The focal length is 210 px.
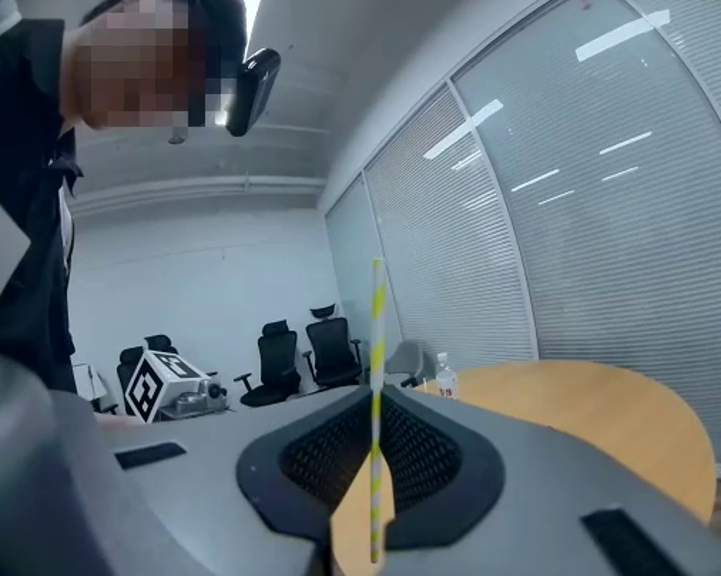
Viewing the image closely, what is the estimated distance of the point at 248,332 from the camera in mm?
2459

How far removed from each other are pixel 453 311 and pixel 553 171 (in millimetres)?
971

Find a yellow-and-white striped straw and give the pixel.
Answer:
(376,348)

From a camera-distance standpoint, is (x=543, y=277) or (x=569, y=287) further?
(x=543, y=277)

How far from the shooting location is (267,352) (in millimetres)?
2379

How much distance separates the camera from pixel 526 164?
74.9cm

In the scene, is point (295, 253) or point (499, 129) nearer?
point (499, 129)

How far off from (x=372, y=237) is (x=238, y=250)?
1.73m

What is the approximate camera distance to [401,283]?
1748mm

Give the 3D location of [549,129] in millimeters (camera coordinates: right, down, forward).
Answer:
(815, -704, 604)

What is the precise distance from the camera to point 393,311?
1888 millimetres

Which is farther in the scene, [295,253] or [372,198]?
[295,253]

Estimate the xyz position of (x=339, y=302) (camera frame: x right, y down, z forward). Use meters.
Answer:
(-0.283, 0.204, 2.942)

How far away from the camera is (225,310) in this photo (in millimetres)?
2390

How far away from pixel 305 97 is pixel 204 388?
3103 millimetres

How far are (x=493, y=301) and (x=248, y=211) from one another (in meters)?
2.92

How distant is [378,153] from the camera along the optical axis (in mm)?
1669

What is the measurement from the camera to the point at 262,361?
2.35m
